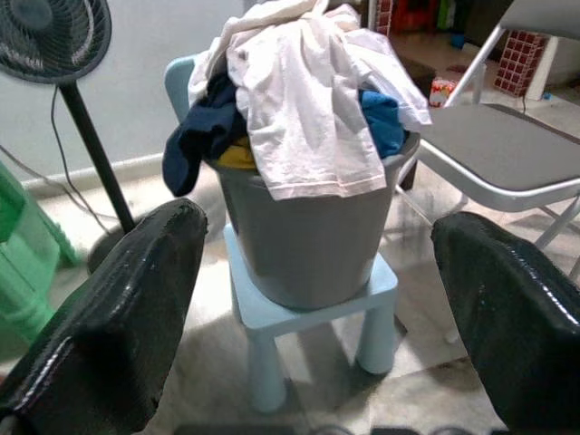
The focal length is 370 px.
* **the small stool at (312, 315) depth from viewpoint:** 62.7 centimeters
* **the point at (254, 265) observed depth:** 59.3 centimeters
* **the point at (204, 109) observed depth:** 45.2 centimeters
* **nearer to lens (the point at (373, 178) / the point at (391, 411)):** The point at (373, 178)
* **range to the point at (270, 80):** 41.4 centimeters
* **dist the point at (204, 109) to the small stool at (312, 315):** 37.9 centimeters
